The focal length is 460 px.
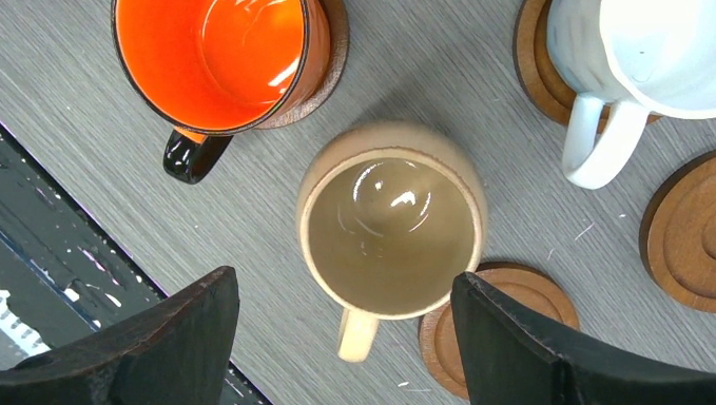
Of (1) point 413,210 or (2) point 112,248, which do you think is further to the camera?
(2) point 112,248

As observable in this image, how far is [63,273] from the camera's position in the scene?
13.37 inches

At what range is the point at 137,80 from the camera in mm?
204

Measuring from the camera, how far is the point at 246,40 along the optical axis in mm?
276

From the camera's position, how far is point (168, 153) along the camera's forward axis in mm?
221

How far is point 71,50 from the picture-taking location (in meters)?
0.296

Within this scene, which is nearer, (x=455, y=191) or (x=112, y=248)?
(x=455, y=191)

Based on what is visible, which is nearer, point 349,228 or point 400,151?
point 400,151

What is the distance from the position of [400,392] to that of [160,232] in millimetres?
216

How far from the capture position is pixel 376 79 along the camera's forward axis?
0.287 m

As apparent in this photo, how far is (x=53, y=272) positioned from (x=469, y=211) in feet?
1.033

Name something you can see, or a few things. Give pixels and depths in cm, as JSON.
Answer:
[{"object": "tan mug", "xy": [391, 217], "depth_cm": 29.7}]

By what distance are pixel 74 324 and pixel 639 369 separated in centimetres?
39.2

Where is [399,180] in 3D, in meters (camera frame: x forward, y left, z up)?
(0.291, -0.026, 0.013)

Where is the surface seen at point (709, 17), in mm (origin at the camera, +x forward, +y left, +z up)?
(233, -177, 93)

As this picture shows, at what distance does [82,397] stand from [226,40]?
24.8 centimetres

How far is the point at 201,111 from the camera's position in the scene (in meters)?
0.226

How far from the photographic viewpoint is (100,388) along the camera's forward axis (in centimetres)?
6.6
